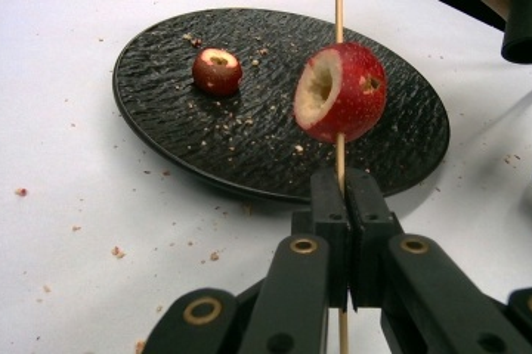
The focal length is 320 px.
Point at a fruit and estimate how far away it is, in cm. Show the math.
Location: (217, 73)
Edge pixels: (192, 72), (241, 72)
Size in pixels = 241 - 192 = 49 px
True size ~ 2.9 cm
Depth = focal length * true size / size in pixels = 320 * 2.9 / 49 = 18.9 cm
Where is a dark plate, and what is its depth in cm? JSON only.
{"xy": [231, 137], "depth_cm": 17.3}
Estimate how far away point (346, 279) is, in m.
0.079
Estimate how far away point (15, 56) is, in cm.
20.2
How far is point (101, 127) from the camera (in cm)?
17.5
